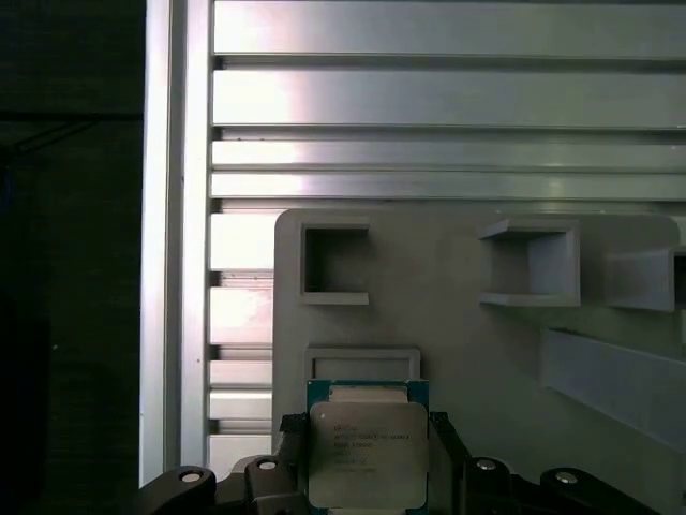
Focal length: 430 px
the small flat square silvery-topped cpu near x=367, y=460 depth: 150 mm
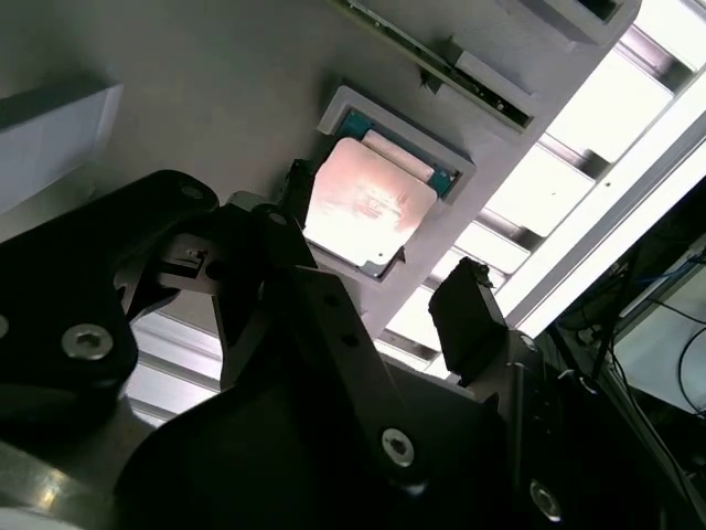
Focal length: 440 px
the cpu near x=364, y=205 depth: 163 mm
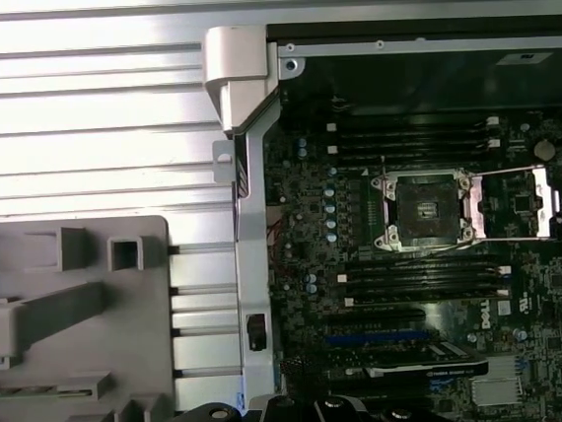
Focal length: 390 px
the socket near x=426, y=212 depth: 363 mm
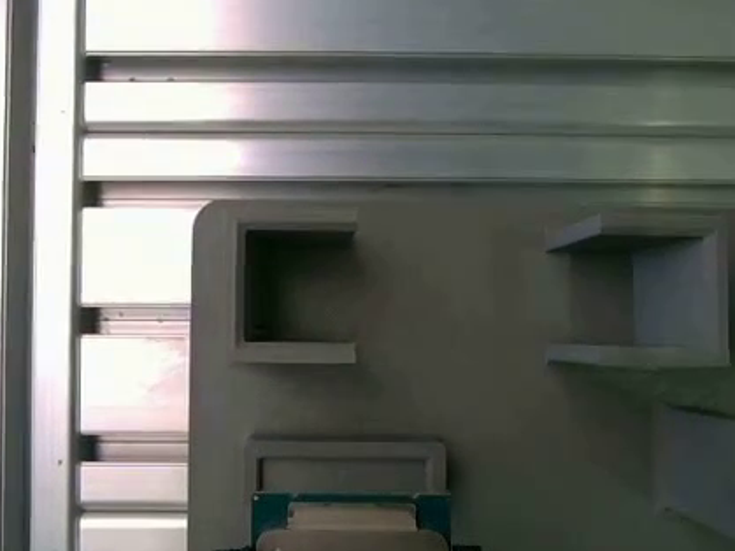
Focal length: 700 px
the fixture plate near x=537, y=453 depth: 214 mm
